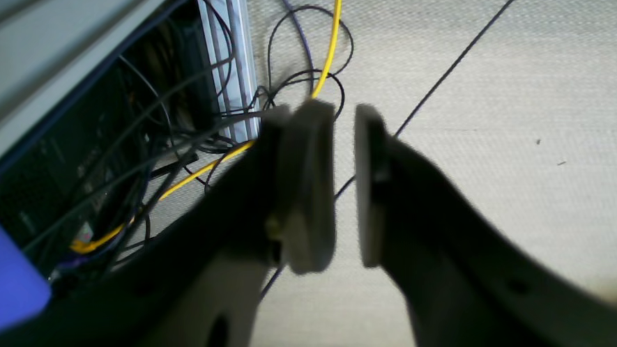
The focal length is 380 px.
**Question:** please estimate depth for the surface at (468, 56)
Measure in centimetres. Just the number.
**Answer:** 60.0

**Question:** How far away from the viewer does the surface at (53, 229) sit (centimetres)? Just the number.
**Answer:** 44.9

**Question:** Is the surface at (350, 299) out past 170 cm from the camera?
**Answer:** No.

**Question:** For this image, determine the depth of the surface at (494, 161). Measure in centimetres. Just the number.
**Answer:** 74.0

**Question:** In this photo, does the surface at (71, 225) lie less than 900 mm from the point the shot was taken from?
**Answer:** Yes.

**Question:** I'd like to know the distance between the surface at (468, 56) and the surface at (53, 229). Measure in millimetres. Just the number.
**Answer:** 620

